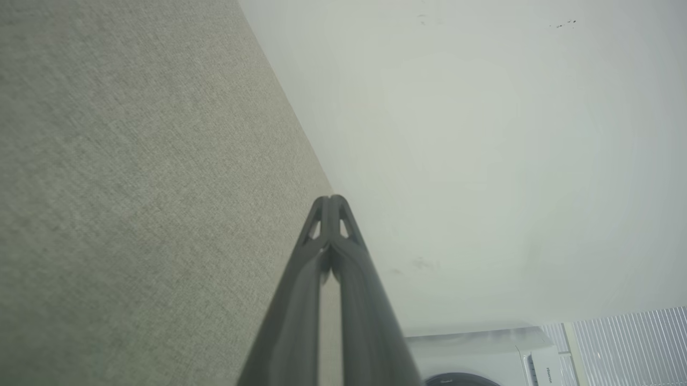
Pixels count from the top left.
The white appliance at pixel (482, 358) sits 0.913 m from the camera.
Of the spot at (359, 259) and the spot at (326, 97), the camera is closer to the spot at (359, 259).
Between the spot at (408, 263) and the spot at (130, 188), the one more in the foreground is the spot at (130, 188).
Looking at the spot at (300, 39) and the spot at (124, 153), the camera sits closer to the spot at (124, 153).
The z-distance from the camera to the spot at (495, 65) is 0.545 m.
